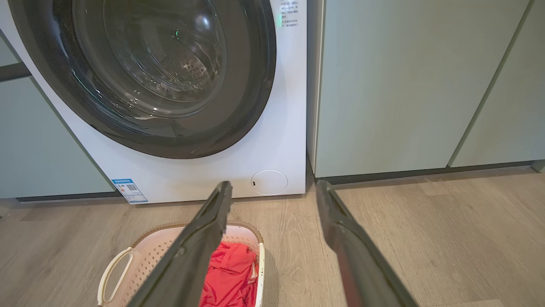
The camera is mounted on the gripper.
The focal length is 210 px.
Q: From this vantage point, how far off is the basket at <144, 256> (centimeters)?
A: Approximately 46.1 centimeters.
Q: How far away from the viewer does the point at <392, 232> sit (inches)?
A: Approximately 22.5 inches.
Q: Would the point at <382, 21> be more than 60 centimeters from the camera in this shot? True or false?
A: False.
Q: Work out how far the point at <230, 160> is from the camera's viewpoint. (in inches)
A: Approximately 23.0 inches.
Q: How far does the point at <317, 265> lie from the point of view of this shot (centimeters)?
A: Approximately 52.5 centimeters.
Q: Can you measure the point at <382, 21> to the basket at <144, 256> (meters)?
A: Approximately 0.701 meters.
